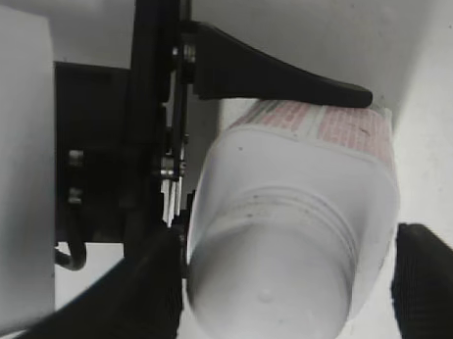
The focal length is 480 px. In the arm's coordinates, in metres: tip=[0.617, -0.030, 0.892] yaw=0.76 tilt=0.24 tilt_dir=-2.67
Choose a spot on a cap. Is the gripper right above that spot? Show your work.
Cap: at (269, 302)
Where the gripper would land: (288, 261)
Error right in the picture ≈ -0.002 m
Error up in the picture ≈ -0.002 m
Picture right, in the arm's axes = (cos(yaw), sin(yaw)) = (cos(0.76), sin(0.76)) = (0.725, 0.689)
Picture up, in the arm's axes = (-sin(yaw), cos(yaw)) = (-0.689, 0.725)
Move = error right · picture right + error up · picture up = -0.002 · (0.725, 0.689) + (-0.002) · (-0.689, 0.725) = (0.000, -0.003) m
Goal = tip + move = (0.617, -0.030) + (0.000, -0.003) = (0.617, -0.033) m
Length of the move = √(0.000² + (-0.003)²) = 0.003 m
Lined up (within 0.02 m)? 0.003 < 0.02, so yes
